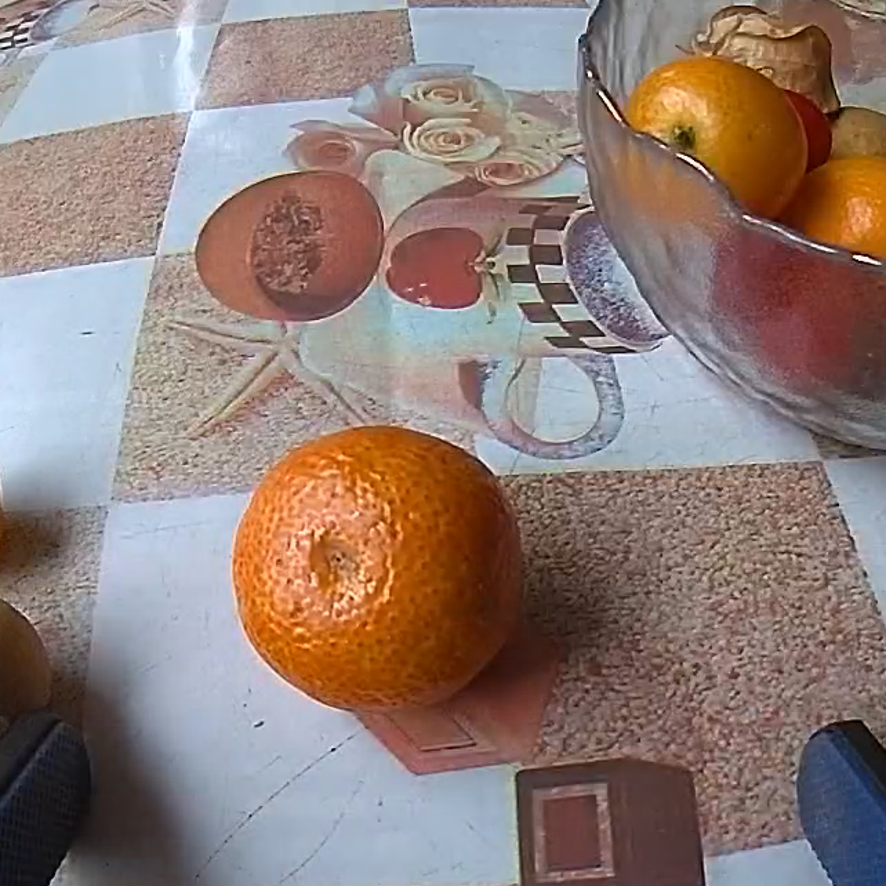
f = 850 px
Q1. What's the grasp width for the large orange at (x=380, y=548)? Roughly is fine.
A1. Approx. 4 centimeters.

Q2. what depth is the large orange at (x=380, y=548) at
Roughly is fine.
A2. Approx. 10 centimeters.

